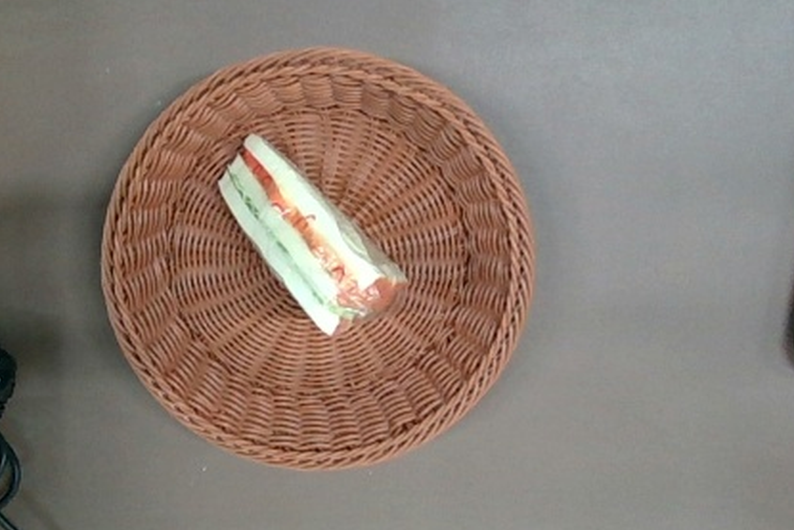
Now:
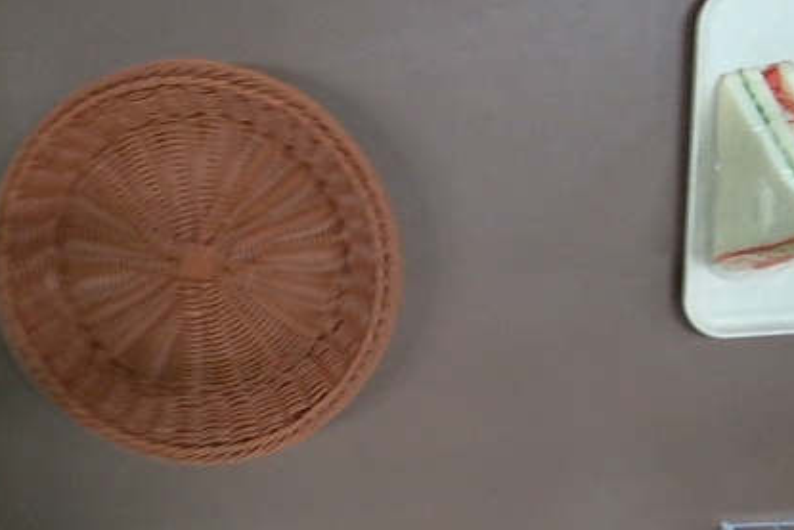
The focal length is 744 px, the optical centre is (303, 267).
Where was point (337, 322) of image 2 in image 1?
[450, 333]
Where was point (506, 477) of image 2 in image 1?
[595, 504]
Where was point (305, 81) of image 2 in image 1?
[444, 83]
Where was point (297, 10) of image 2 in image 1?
[445, 9]
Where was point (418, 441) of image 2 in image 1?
[511, 460]
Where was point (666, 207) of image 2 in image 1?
[792, 244]
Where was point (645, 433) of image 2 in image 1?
[741, 470]
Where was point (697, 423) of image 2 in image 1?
out of view
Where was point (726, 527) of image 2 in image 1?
out of view
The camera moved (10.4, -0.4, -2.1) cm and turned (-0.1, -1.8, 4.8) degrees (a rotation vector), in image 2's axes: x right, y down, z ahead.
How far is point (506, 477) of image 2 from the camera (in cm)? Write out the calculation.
Same point in image 1: (595, 504)
Lens distortion: small
With the camera's turn undone = (595, 504) rotated by (0.1, 1.8, -4.8) degrees = (641, 479)
Parallax in x = 641 − 506 = 135 px
Pixels from centre = 641 − 303 = 338 px
Depth = (focal length × move right − pixels from centre × move ahead) / parallax = (744 × 10.4 − 338 × (-2.1)) / 135 = (7737.6 − (-709.8)) / 135 = 8447.4 / 135 = 62.6 cm
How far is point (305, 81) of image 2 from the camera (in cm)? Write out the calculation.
Same point in image 1: (444, 83)
Lens distortion: small
With the camera's turn undone = (444, 83) rotated by (0.1, 1.8, -4.8) degrees = (452, 68)
Parallax in x = 452 − 305 = 147 px
Pixels from centre = 452 − 303 = 149 px
Depth = (focal length × move right − pixels from centre × move ahead) / parallax = (744 × 10.4 − 149 × (-2.1)) / 147 = (7737.6 − (-312.9)) / 147 = 8050.5 / 147 = 54.8 cm
